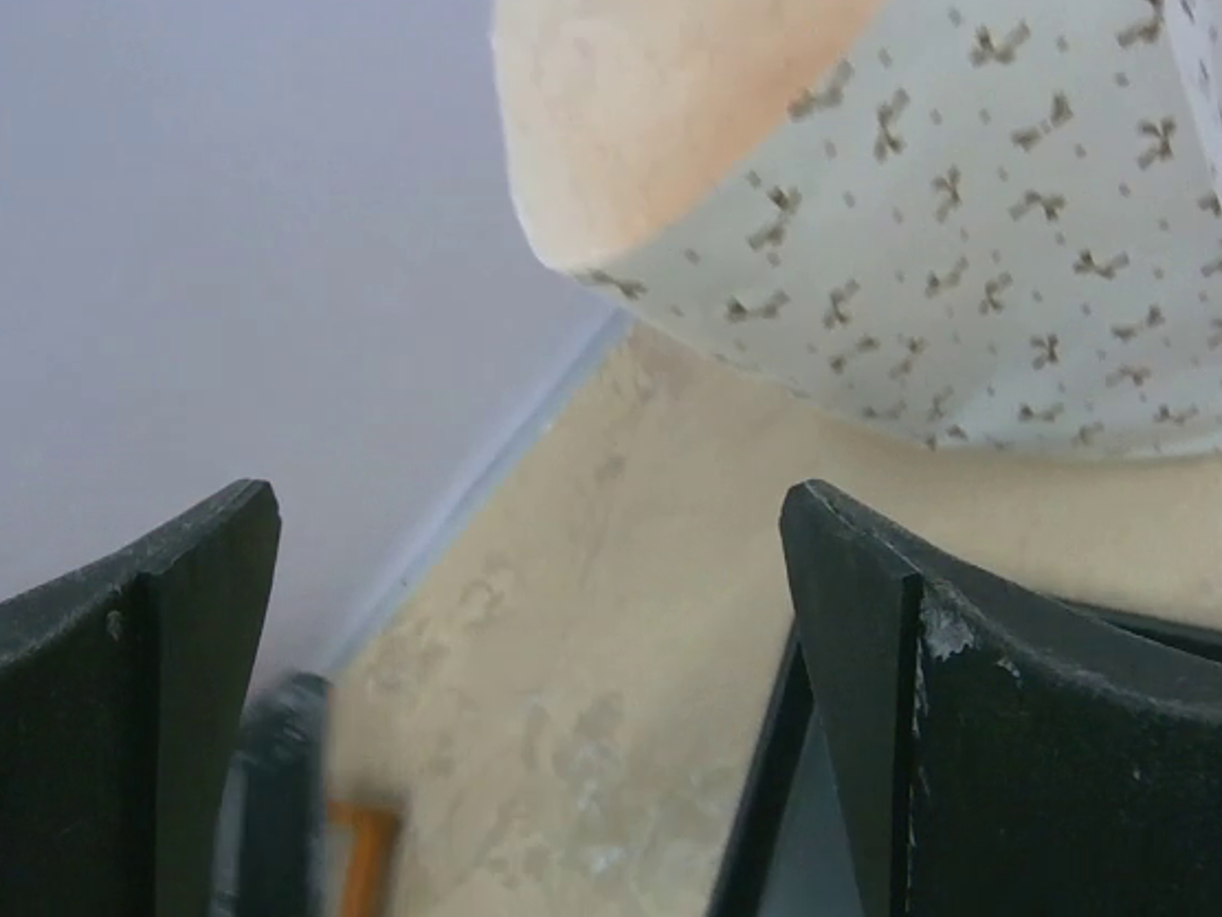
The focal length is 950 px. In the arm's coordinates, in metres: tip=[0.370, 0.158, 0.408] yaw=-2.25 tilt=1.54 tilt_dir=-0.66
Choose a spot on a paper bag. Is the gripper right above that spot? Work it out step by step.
Paper bag: at (983, 245)
Going straight down, the gripper lands at: (1065, 879)
Offset right in the image ≈ 0.069 m (measured parallel to the ground, though from here the point appears left of the landing spot)
Offset up in the image ≈ 0.133 m
Image right, in the arm's axes = (cos(yaw), sin(yaw)) = (cos(-2.25), sin(-2.25)) = (-0.628, -0.778)
Image up, in the arm's axes = (-sin(yaw), cos(yaw)) = (0.778, -0.628)
Move = offset right × image right + offset up × image up = 0.069 × (-0.628, -0.778) + 0.133 × (0.778, -0.628) = (0.060, -0.137) m
Goal = tip + move = (0.370, 0.158) + (0.060, -0.137) = (0.430, 0.021) m
Length of the move = √(0.060² + (-0.137)²) = 0.150 m
Lined up (within 0.02 m)? 0.150 ≥ 0.02, so no
